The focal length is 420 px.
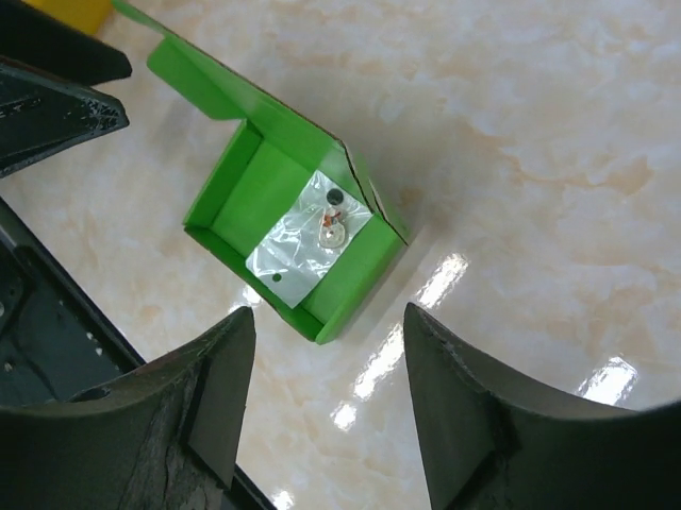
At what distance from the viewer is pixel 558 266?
215 mm

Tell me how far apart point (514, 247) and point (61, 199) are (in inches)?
14.44

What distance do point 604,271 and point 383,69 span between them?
0.171m

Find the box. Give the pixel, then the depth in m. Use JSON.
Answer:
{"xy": [351, 276], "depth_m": 0.255}

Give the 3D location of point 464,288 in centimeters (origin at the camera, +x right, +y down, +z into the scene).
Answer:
(6.9, 1.7, 23.2)

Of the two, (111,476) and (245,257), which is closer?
(111,476)

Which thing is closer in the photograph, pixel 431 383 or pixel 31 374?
pixel 431 383

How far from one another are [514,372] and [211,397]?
0.220 ft

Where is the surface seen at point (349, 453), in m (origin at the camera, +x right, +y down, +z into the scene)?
(0.005, 0.117, 0.249)

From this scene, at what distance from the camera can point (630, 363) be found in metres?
0.201

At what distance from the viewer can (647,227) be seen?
0.202m

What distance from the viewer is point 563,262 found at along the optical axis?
0.215 meters

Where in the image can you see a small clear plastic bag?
[309, 242]

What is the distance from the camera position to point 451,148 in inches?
9.45

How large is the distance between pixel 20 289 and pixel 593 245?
1.426ft

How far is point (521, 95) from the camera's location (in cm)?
22.8

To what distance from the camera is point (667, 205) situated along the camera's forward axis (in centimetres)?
20.0

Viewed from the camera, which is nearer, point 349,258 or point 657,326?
point 657,326

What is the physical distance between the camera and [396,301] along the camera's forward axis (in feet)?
0.805
